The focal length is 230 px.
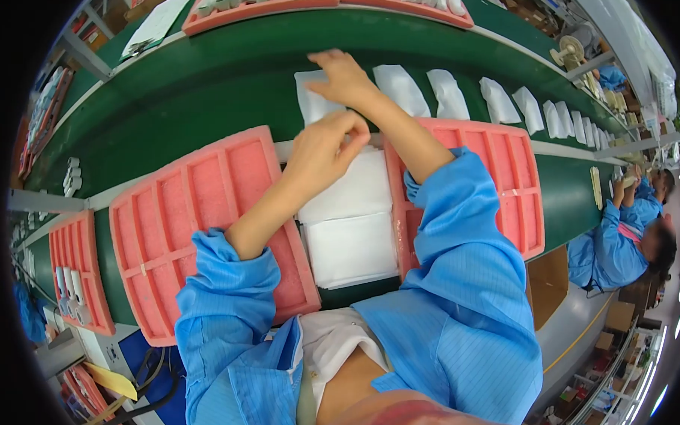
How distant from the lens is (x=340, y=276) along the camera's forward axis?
39.1 centimetres

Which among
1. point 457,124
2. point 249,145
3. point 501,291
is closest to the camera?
point 501,291

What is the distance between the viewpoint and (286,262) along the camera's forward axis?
0.374 metres

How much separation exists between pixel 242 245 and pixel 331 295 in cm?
19.4

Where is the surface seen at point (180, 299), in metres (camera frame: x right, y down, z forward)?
(-0.228, 0.119, 0.249)

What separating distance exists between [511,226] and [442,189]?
0.306 m

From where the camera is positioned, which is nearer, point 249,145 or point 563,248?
point 249,145

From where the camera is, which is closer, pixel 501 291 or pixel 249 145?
pixel 501 291

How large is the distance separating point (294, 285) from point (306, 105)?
0.321 meters

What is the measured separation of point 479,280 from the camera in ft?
0.682

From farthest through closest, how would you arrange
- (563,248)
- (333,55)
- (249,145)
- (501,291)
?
(563,248), (249,145), (333,55), (501,291)

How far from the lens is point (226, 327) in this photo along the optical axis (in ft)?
0.746

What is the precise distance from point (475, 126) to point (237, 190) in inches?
19.75

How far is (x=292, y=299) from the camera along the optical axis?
36.6 centimetres

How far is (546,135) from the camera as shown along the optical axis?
0.507 m

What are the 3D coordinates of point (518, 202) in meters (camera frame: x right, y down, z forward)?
(0.429, -0.028, 0.434)

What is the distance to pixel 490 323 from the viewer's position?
168 mm

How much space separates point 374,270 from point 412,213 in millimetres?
121

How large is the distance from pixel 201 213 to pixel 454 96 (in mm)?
569

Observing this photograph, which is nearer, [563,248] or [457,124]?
[457,124]

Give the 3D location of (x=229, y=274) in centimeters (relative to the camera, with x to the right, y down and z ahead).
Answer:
(-14.5, 7.9, 26.8)

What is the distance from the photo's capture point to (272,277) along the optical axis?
0.328m

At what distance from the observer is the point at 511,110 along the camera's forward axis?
445mm
